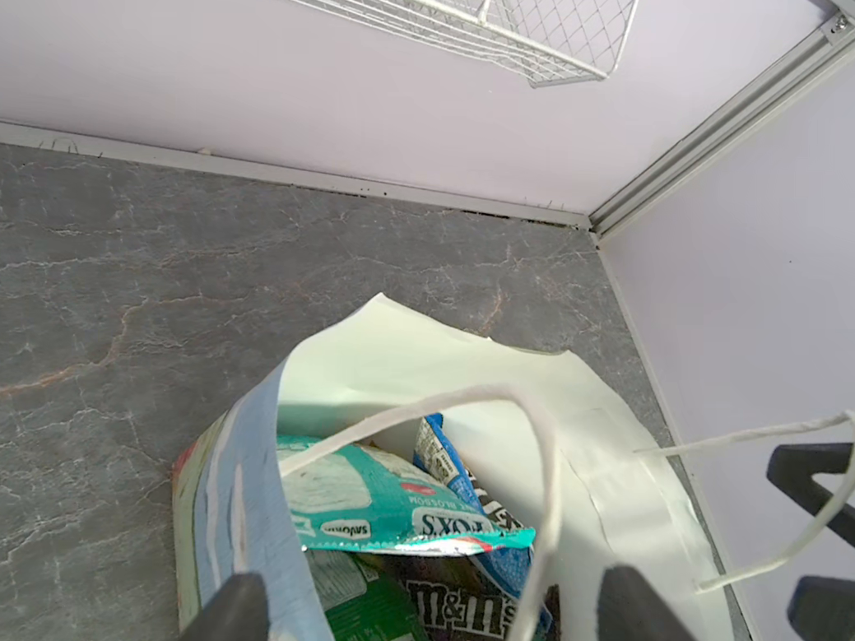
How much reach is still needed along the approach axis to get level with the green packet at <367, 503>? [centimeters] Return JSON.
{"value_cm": 12}
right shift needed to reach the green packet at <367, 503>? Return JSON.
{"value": false}
